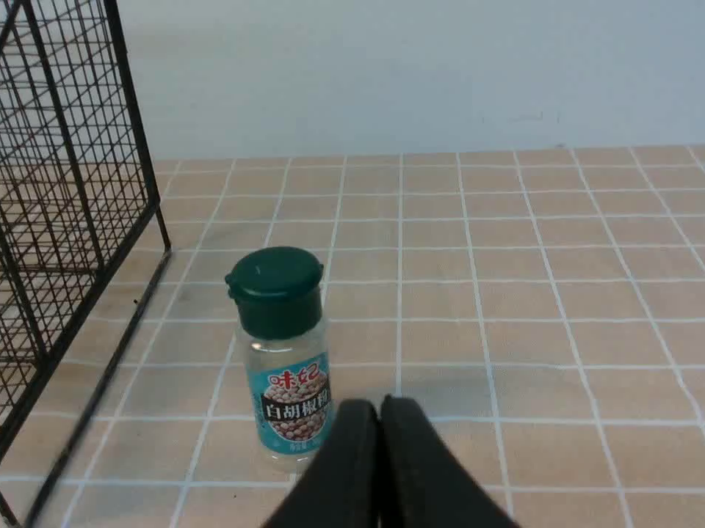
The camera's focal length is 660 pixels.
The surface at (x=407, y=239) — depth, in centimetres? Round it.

From the lens, the surface at (x=407, y=239) is about 48 centimeters away.

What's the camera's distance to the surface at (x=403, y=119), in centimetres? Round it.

In camera coordinates, the surface at (x=403, y=119) has a depth of 58 centimeters.

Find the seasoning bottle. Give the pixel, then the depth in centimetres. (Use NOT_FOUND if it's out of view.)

(x=283, y=352), 28 centimeters

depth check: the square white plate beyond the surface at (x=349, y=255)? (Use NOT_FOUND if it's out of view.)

NOT_FOUND

